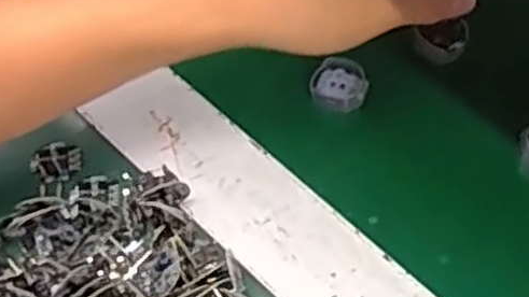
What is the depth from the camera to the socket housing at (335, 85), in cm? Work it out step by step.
Edges: (309, 85), (369, 85)
Actual span across the view: about 3.2 cm
Span in pixels = 369 - 309 = 60 px
Focal length: about 800 px
Depth = focal length * actual span / span in pixels = 800 * 3.2 / 60 = 42.7 cm
